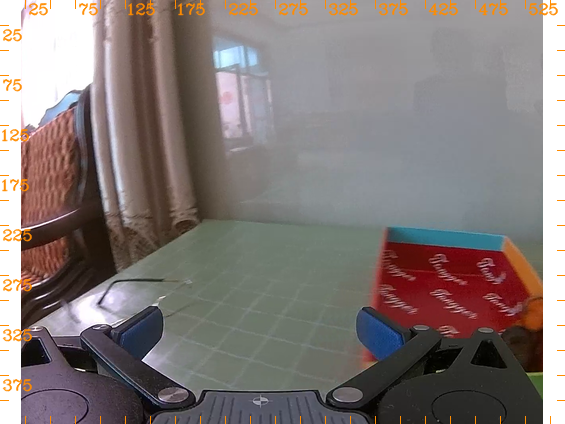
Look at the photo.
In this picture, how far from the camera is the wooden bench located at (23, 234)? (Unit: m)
0.429
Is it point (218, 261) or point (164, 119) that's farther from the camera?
point (164, 119)
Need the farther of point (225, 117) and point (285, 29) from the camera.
point (225, 117)
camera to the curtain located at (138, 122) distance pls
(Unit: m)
0.556
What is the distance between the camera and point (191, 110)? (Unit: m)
0.620
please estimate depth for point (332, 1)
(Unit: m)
0.439
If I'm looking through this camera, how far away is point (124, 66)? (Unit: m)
0.498
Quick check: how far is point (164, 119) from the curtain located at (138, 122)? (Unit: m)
0.058
